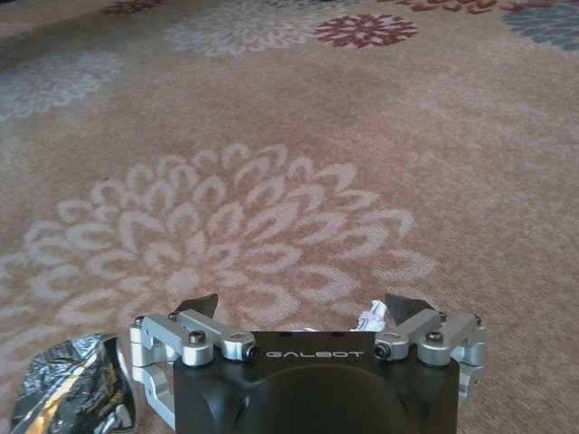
Point (x=101, y=16) is how far from point (x=309, y=174), in centimeters? Just the number. 103.0
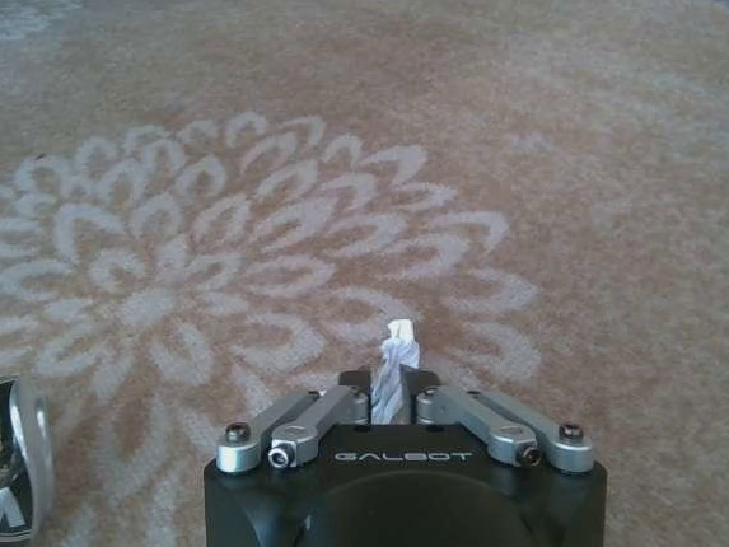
Point (x=116, y=229) is how far from the tiny white scrap seen at (x=400, y=354), in centimeters? Just the number. 21.9
